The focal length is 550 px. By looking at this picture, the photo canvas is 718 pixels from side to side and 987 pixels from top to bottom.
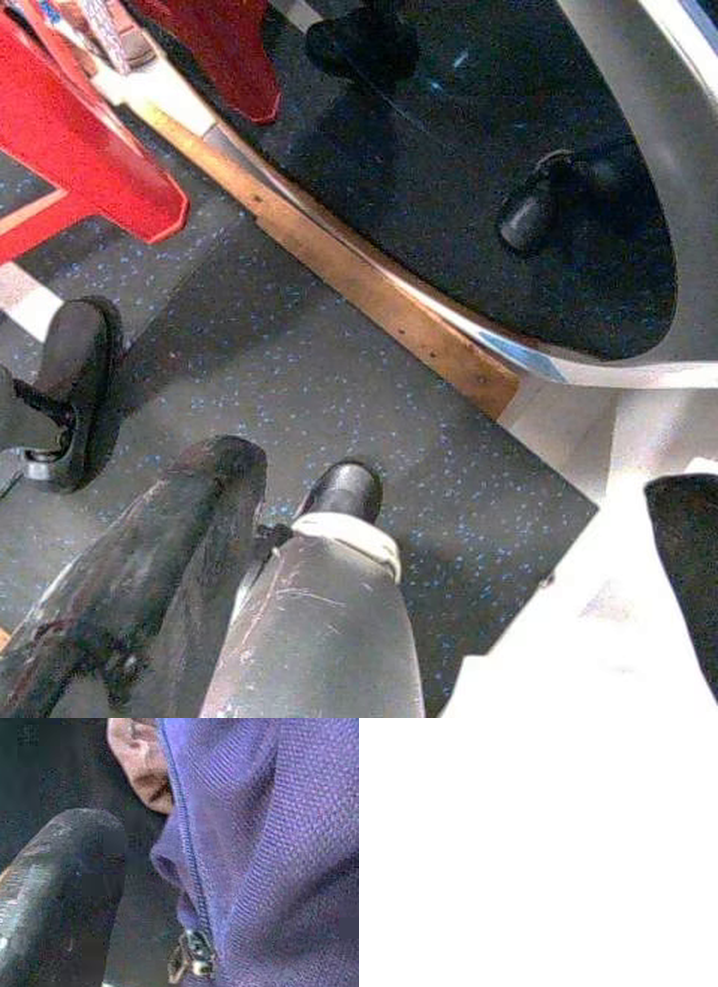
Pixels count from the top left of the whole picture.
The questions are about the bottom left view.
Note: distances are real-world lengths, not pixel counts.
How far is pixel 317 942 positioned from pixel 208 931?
0.03 m

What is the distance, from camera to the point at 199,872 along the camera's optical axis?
4.26 inches

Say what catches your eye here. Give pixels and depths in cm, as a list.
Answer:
- blue zippered garment (334,841): 8.1 cm

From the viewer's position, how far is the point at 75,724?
30.5cm

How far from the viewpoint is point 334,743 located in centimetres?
7.7

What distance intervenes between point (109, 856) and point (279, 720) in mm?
37

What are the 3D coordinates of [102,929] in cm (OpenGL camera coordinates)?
(-1.2, -1.2, -9.2)

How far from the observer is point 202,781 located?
4.15 inches

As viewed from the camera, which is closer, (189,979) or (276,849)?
(276,849)

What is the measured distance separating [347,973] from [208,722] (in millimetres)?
55

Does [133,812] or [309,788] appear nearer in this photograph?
[309,788]

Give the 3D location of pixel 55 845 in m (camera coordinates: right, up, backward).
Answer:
(-0.018, 0.001, -0.086)

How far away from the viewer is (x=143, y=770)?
12.25 inches

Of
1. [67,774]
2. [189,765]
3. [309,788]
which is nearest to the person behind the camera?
[309,788]

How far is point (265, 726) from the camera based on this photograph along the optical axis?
98 millimetres

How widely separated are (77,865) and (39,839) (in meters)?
0.01

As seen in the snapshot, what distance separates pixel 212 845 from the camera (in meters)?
0.10

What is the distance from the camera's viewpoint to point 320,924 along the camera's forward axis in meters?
0.09
